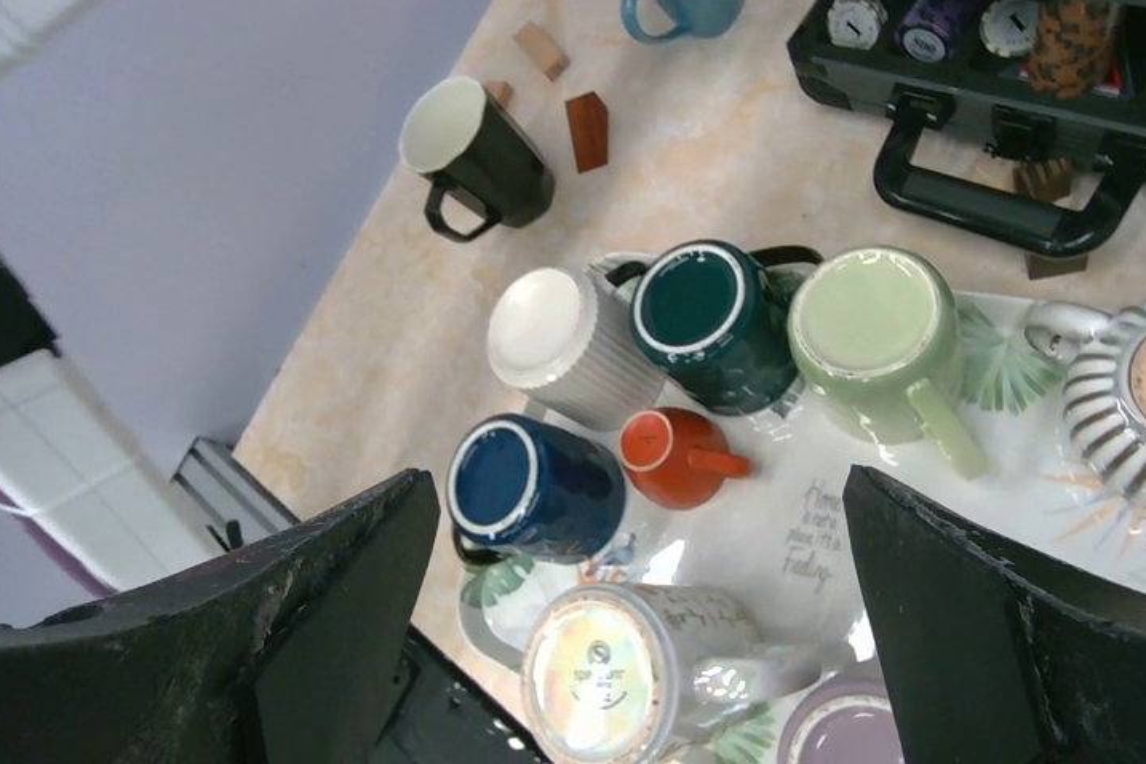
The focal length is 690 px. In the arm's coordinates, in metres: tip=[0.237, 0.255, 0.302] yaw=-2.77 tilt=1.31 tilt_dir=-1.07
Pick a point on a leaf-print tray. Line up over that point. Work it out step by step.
Leaf-print tray: at (758, 544)
Where the gripper would land: (867, 608)
Error right in the image ≈ -0.059 m
Error up in the image ≈ 0.040 m
Image right, in the arm's axes = (cos(yaw), sin(yaw)) = (cos(-2.77), sin(-2.77)) = (-0.932, -0.363)
Image up, in the arm's axes = (-sin(yaw), cos(yaw)) = (0.363, -0.932)
Move = error right × image right + error up × image up = -0.059 × (-0.932, -0.363) + 0.040 × (0.363, -0.932) = (0.070, -0.016) m
Goal = tip + move = (0.237, 0.255) + (0.070, -0.016) = (0.307, 0.239) m
Length of the move = √(0.070² + (-0.016)²) = 0.072 m
Already lined up (within 0.02 m)? 0.072 ≥ 0.02, so no
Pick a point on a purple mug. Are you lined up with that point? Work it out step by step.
Purple mug: at (843, 728)
Where the gripper would land: (867, 608)
Error right in the image ≈ -0.003 m
Error up in the image ≈ -0.057 m
Image right, in the arm's axes = (cos(yaw), sin(yaw)) = (cos(-2.77), sin(-2.77)) = (-0.932, -0.363)
Image up, in the arm's axes = (-sin(yaw), cos(yaw)) = (0.363, -0.932)
Move = error right × image right + error up × image up = -0.003 × (-0.932, -0.363) + (-0.057) × (0.363, -0.932) = (-0.018, 0.054) m
Goal = tip + move = (0.237, 0.255) + (-0.018, 0.054) = (0.219, 0.309) m
Length of the move = √((-0.018)² + 0.054²) = 0.057 m
Lined up (within 0.02 m)? 0.057 ≥ 0.02, so no
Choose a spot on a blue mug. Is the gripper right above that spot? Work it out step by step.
Blue mug: at (536, 480)
Where the gripper would land: (867, 608)
Error right in the image ≈ -0.165 m
Error up in the image ≈ 0.071 m
Image right, in the arm's axes = (cos(yaw), sin(yaw)) = (cos(-2.77), sin(-2.77)) = (-0.932, -0.363)
Image up, in the arm's axes = (-sin(yaw), cos(yaw)) = (0.363, -0.932)
Move = error right × image right + error up × image up = -0.165 × (-0.932, -0.363) + 0.071 × (0.363, -0.932) = (0.180, -0.006) m
Goal = tip + move = (0.237, 0.255) + (0.180, -0.006) = (0.417, 0.249) m
Length of the move = √(0.180² + (-0.006)²) = 0.180 m
Lined up (within 0.02 m)? 0.180 ≥ 0.02, so no
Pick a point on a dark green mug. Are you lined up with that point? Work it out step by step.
Dark green mug: at (710, 301)
Where the gripper would land: (867, 608)
Error right in the image ≈ -0.052 m
Error up in the image ≈ 0.160 m
Image right, in the arm's axes = (cos(yaw), sin(yaw)) = (cos(-2.77), sin(-2.77)) = (-0.932, -0.363)
Image up, in the arm's axes = (-sin(yaw), cos(yaw)) = (0.363, -0.932)
Move = error right × image right + error up × image up = -0.052 × (-0.932, -0.363) + 0.160 × (0.363, -0.932) = (0.107, -0.130) m
Goal = tip + move = (0.237, 0.255) + (0.107, -0.130) = (0.344, 0.125) m
Length of the move = √(0.107² + (-0.130)²) = 0.168 m
Lined up (within 0.02 m)? 0.168 ≥ 0.02, so no
